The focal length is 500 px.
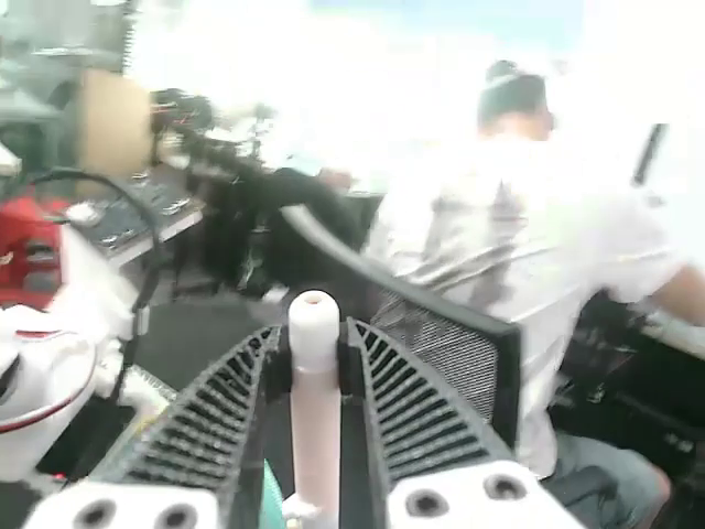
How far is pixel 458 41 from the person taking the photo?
7.182ft

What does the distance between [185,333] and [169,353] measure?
5.8cm

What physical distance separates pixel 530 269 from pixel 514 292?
0.038 meters

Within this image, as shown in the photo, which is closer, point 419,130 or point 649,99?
point 649,99

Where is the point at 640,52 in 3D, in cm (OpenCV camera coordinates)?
(108.3, -75.7, 184.5)

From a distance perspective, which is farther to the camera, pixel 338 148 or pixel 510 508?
pixel 338 148

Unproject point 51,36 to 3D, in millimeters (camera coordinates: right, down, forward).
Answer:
(-1299, -972, 2202)

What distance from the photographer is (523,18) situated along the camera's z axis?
2065mm

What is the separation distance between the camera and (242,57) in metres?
2.531

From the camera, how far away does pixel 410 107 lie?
2.290m

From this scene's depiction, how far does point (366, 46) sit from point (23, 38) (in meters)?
1.488

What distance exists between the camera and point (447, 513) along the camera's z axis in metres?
0.073

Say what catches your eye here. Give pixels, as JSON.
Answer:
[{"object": "white pen", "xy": [314, 431]}]

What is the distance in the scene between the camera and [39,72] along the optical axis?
2180mm

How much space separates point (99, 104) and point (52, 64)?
25.5 cm

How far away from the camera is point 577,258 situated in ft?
2.202

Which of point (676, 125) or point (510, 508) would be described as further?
point (676, 125)

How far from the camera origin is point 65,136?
7.315 ft
